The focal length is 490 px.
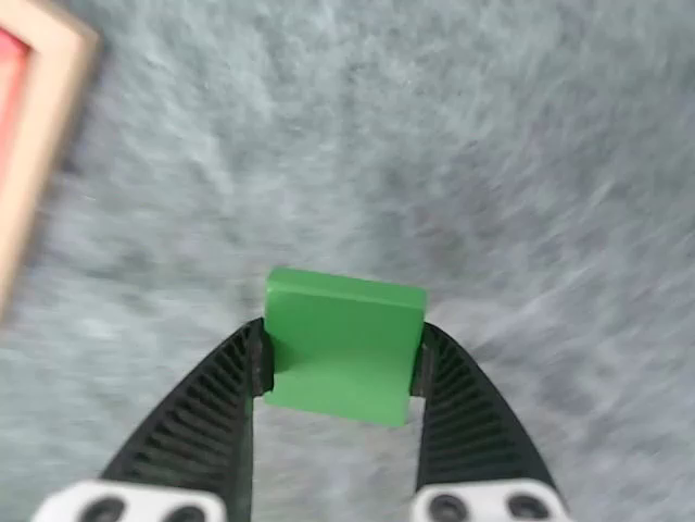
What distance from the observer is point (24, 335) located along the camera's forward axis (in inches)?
7.09

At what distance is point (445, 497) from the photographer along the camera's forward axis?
0.074m

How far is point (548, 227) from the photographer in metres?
0.149

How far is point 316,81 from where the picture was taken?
13.1 cm

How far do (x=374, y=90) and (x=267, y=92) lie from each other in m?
0.029

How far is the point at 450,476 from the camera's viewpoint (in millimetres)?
82

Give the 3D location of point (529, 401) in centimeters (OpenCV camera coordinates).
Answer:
(6.4, 5.2, 18.3)

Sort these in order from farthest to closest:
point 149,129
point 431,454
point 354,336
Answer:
point 149,129, point 354,336, point 431,454

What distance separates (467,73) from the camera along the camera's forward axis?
0.128 metres

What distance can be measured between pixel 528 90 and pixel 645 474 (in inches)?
6.53

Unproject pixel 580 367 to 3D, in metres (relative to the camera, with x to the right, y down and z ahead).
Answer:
(0.078, 0.037, 0.174)

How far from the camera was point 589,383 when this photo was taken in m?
0.177

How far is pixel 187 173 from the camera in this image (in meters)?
0.146

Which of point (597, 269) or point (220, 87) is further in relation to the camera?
point (597, 269)

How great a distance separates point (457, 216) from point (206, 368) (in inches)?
3.31

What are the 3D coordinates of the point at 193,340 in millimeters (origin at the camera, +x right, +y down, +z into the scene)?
(-59, 29, 177)

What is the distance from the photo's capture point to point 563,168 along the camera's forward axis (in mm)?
140

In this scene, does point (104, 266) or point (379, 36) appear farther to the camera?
point (104, 266)

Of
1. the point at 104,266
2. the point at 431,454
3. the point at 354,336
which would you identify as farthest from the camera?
the point at 104,266

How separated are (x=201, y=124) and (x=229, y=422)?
8.5 cm

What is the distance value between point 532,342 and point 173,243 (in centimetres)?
12.5

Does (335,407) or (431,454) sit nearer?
(431,454)
